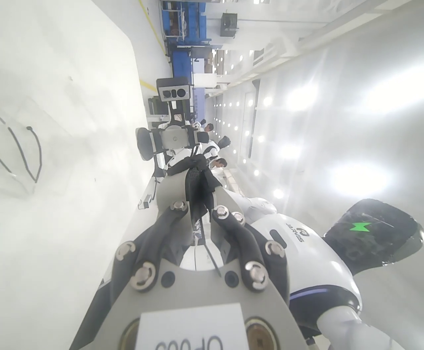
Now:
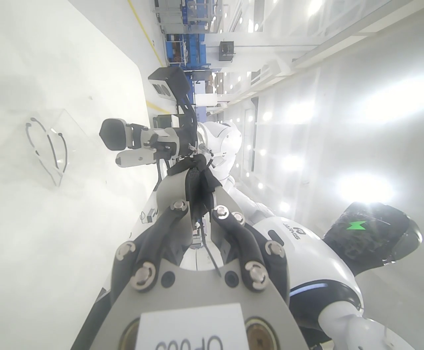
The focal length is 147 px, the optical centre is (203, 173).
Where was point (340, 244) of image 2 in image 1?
[341, 244]
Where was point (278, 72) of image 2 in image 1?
[283, 52]
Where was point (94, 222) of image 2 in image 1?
[82, 227]
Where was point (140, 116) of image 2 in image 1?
[134, 100]
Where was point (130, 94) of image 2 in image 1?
[120, 73]
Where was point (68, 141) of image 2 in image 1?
[41, 135]
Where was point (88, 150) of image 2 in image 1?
[70, 144]
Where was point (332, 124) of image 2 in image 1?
[333, 112]
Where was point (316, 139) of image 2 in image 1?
[316, 127]
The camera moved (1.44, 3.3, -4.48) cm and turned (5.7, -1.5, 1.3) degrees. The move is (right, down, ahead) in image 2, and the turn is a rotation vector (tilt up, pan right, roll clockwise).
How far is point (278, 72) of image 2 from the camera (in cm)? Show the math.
Match in image 1: (283, 52)
Lens distortion: small
Corrected for the turn = (283, 52) rotated by (-5.7, 1.5, -1.3) degrees = (280, 72)
Parallax in x = 280 - 278 = 2 px, too small to triangulate
Estimated depth ~ 450.2 cm
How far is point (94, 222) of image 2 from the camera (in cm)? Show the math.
Match in image 1: (82, 227)
Lens distortion: small
Corrected for the turn = (82, 227) rotated by (-5.7, 1.5, -1.3) degrees = (85, 246)
Parallax in y = 246 - 222 = 24 px
Pixels from centre = 246 - 173 = 73 px
Depth = (focal length * move down - pixels from centre * move ahead) / parallax = (147 * 3.3 - 73 * (-4.48)) / 24 = (485.1 - (-327.04)) / 24 = 812.14 / 24 = 33.8 cm
